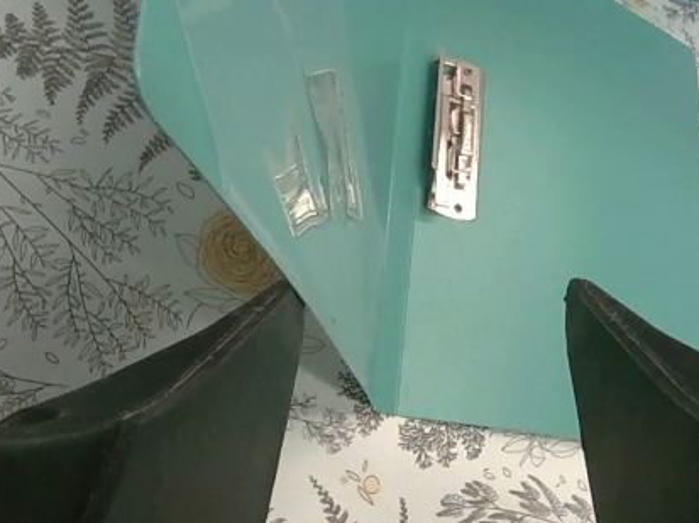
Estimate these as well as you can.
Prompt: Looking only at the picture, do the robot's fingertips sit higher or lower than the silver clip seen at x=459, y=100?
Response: lower

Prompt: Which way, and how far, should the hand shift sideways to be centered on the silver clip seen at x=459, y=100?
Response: 1.2 cm to the right

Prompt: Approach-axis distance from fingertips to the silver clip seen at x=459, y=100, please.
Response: roughly 21.2 cm

